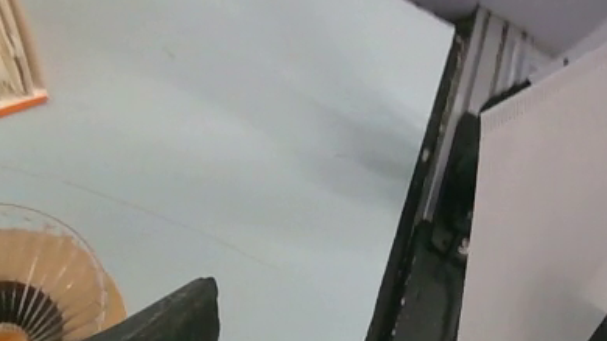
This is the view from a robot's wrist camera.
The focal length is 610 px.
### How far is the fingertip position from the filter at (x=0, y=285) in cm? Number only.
25.7

